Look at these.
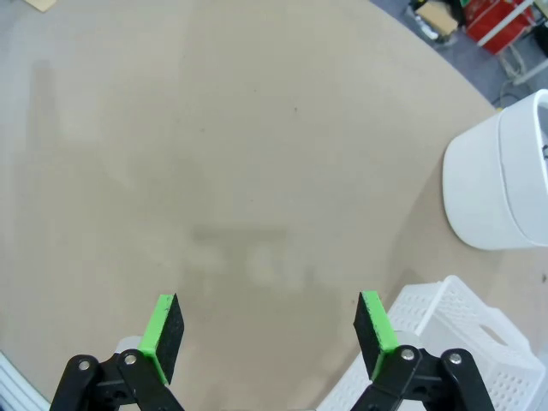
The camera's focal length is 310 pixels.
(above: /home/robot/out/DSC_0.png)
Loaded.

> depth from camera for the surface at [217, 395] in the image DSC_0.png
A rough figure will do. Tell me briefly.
Roughly 24 centimetres.
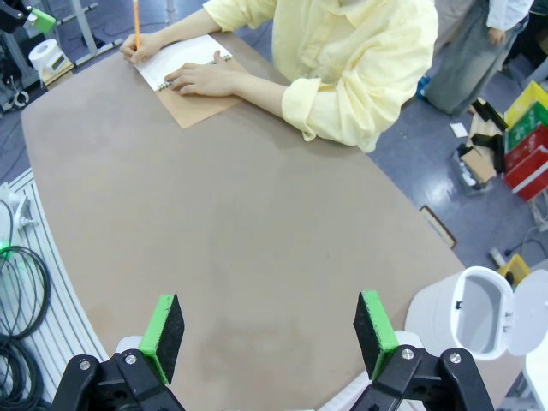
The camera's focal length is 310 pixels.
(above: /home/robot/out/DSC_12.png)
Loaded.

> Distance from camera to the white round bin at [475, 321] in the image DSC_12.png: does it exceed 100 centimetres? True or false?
False.
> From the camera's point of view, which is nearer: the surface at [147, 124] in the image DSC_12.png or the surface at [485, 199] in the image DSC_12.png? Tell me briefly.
The surface at [147, 124] in the image DSC_12.png, it seems.
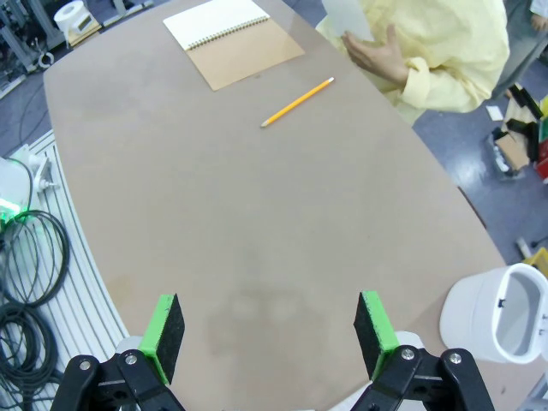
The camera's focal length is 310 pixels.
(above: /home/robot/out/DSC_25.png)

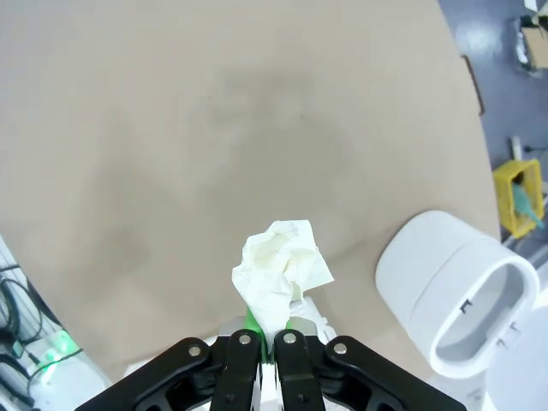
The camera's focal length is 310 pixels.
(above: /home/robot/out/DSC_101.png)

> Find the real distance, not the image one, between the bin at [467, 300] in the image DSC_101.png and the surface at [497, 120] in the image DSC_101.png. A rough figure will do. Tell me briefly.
About 154 centimetres.
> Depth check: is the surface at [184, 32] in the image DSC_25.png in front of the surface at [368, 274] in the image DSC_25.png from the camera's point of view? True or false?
False.
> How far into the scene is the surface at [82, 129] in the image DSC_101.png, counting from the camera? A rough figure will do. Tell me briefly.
The camera is 27 centimetres from the surface at [82, 129] in the image DSC_101.png.
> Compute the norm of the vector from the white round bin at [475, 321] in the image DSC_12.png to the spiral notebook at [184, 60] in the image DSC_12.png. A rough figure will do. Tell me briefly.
Best guess: 82 centimetres.
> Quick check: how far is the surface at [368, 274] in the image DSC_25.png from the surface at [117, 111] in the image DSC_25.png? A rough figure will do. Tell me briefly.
Approximately 53 centimetres.
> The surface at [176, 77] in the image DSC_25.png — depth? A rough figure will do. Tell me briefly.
Estimated at 55 centimetres.
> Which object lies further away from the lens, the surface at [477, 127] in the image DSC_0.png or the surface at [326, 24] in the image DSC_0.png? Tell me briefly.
The surface at [326, 24] in the image DSC_0.png is the farther one.
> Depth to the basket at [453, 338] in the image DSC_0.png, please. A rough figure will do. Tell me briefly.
27 centimetres or so.
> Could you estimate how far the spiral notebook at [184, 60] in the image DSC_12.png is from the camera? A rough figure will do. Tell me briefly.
I'd say 67 centimetres.
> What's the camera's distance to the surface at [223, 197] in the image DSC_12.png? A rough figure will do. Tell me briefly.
Its depth is about 53 centimetres.
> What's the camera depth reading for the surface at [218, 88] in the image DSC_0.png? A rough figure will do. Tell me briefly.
Its depth is about 28 centimetres.
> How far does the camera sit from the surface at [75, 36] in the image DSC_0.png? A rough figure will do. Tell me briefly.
Roughly 27 centimetres.
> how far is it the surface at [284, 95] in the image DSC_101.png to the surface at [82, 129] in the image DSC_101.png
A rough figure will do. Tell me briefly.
21 centimetres or so.
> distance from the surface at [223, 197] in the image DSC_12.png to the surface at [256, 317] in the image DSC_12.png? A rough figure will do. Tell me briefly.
Roughly 21 centimetres in a straight line.
